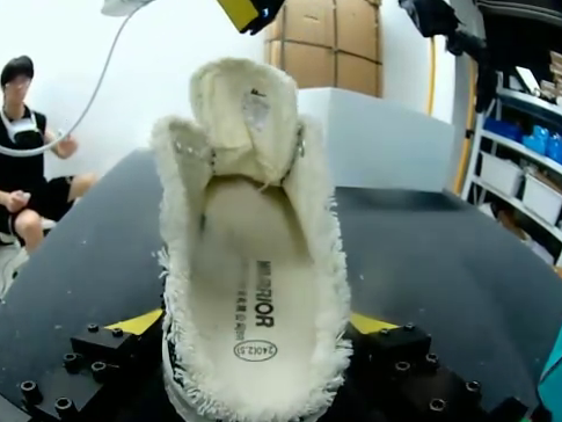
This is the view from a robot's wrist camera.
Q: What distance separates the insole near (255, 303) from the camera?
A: 11.1 cm
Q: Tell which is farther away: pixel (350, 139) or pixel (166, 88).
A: Pixel (166, 88)
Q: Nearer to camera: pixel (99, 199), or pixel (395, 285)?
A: Pixel (395, 285)
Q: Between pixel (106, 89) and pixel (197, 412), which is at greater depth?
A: Pixel (106, 89)
